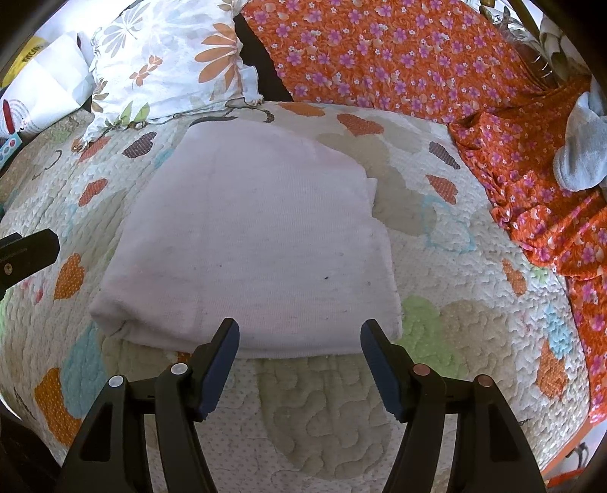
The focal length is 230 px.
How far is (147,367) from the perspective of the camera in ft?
0.425

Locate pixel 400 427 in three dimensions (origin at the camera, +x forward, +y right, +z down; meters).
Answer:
(0.122, 0.071, 0.118)

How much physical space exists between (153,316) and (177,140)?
0.312 meters

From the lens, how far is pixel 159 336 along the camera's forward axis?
12.9 centimetres

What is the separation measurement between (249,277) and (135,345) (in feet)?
0.354

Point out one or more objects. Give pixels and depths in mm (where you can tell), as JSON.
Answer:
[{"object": "orange flowered cloth", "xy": [379, 53]}, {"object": "pale pink garment", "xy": [262, 243], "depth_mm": 158}]

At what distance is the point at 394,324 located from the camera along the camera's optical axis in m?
0.127

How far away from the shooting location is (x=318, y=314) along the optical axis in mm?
132

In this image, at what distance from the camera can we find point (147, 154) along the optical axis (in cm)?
28.4

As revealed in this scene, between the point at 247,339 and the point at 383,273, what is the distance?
9.6 cm

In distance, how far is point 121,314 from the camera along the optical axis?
0.114 m

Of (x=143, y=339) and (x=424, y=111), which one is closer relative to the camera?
(x=143, y=339)

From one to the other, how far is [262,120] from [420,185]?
265 mm

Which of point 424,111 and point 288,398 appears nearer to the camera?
point 288,398

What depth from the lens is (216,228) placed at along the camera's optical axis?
160mm

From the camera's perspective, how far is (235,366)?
0.143 meters

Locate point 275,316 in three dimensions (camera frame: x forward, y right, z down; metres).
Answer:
(0.131, -0.014, 0.032)

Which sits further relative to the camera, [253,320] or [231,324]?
[253,320]
